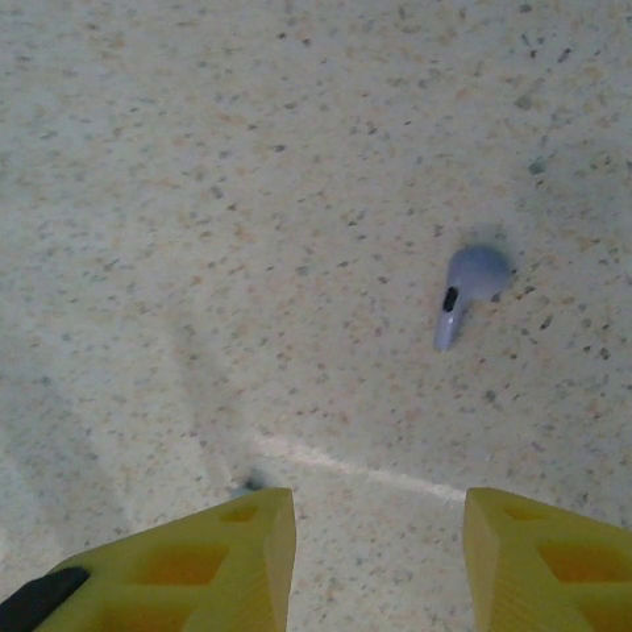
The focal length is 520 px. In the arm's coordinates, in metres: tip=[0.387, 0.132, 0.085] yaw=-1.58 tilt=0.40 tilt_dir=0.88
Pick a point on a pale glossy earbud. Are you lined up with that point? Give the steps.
Pale glossy earbud: at (478, 269)
Spot straight below the gripper: (450, 383)
Gap right in the image: about 0.008 m
Gap up in the image: about 0.037 m
Image right, in the arm's axes = (cos(yaw), sin(yaw)) = (cos(-1.58), sin(-1.58)) = (-0.009, -1.000)
Image up, in the arm's axes = (-sin(yaw), cos(yaw)) = (1.000, -0.009)
Move = gap right * image right + gap up * image up = 0.008 * (-0.009, -1.000) + 0.037 * (1.000, -0.009) = (0.037, -0.008) m
Target = tip + move = (0.387, 0.132) + (0.037, -0.008) = (0.424, 0.124) m
Length of the move = sqrt(0.037^2 + (-0.008)^2) = 0.038 m
Lined up (within 0.02 m)? 0.038 >= 0.02, so no
